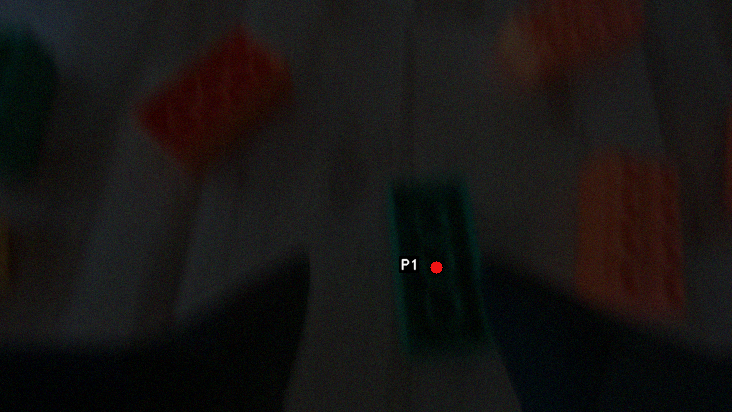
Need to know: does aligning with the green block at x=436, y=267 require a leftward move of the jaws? No
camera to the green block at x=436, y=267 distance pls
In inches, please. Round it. 6in
